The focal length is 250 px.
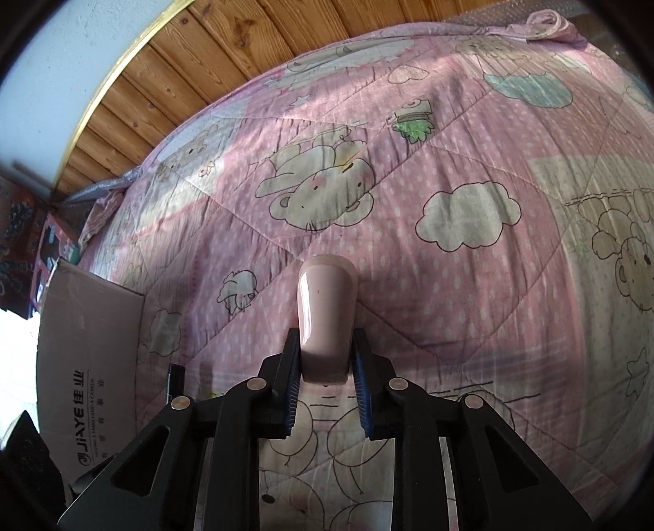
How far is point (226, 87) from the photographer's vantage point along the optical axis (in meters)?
0.328

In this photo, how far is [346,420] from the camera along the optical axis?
11.4 centimetres

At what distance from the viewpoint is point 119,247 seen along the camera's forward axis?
349 mm

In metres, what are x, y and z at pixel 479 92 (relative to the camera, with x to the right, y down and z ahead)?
(0.141, -0.162, 0.153)

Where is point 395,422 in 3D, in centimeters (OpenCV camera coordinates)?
(2.2, 4.8, 6.6)

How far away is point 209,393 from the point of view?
0.155 m

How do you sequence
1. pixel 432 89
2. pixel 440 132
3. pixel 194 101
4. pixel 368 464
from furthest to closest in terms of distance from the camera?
pixel 194 101, pixel 432 89, pixel 440 132, pixel 368 464

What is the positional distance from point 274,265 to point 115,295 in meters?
0.196

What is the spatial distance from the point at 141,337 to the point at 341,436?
24.0 cm

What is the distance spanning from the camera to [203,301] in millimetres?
189

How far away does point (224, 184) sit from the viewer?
0.241m

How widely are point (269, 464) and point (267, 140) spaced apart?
28.6 centimetres

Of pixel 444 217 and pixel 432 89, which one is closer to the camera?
pixel 444 217

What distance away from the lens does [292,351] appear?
100 mm

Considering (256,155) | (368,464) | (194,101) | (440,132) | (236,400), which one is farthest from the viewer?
(194,101)

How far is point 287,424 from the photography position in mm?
69

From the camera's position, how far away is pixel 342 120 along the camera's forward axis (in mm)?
204

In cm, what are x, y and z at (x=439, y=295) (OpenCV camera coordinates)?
(5.9, 1.3, 11.9)

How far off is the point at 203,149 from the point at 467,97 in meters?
0.346

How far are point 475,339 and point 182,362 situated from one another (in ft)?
0.692

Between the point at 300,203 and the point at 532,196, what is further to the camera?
the point at 300,203

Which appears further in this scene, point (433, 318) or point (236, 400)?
point (433, 318)

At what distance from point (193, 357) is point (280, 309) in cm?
9.1
